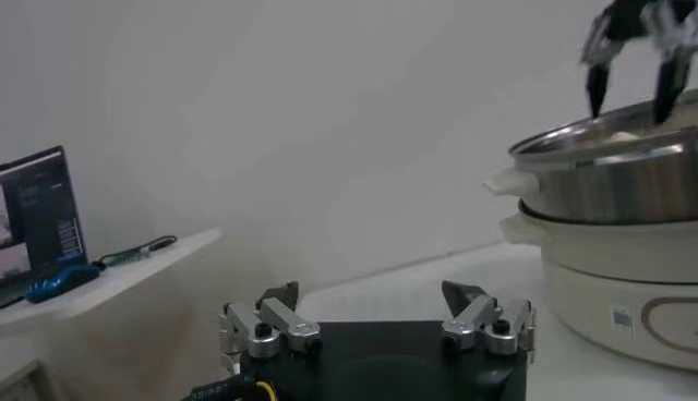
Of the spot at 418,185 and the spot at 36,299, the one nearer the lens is the spot at 36,299.
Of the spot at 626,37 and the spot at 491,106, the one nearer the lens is the spot at 626,37.
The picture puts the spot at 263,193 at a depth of 79cm.
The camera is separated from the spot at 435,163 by 74cm.
